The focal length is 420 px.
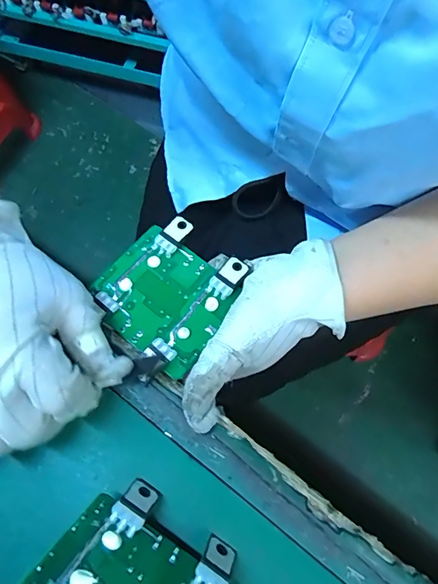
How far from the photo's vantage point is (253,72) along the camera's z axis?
0.804 feet

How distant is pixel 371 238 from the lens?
0.913 ft

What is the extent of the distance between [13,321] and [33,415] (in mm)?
46

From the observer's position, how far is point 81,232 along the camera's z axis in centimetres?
109.6

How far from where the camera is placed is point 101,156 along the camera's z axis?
1.18 m

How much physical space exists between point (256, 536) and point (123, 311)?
0.15 metres

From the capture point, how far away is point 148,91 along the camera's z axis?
123.7 centimetres

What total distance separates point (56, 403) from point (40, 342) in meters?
0.03

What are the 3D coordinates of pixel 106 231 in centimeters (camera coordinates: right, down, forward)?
(-29.6, -16.0, 110.0)

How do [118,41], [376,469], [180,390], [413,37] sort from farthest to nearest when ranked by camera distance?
1. [118,41]
2. [376,469]
3. [180,390]
4. [413,37]

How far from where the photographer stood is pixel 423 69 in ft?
0.58

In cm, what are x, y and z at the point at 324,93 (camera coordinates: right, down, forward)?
(5.3, -10.0, 21.0)

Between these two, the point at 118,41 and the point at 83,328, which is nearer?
the point at 83,328

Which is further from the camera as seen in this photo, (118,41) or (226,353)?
(118,41)

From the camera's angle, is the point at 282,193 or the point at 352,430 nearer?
the point at 282,193

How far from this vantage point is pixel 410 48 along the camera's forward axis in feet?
0.58

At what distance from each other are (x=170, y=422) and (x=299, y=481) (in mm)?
80

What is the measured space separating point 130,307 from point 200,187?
7.55 inches

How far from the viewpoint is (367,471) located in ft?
3.19

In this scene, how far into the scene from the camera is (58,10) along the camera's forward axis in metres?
1.04

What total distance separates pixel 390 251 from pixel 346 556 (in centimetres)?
17.2

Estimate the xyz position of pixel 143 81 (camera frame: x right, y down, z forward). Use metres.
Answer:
(-0.222, -0.616, 1.214)

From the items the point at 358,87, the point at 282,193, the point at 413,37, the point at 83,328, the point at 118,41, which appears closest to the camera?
the point at 413,37
